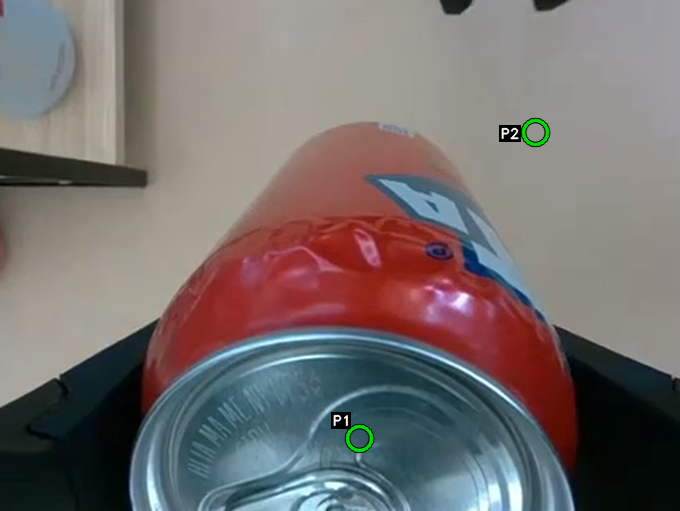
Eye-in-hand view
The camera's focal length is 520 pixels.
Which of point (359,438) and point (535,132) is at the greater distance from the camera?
point (535,132)
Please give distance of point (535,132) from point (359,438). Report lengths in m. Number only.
0.31
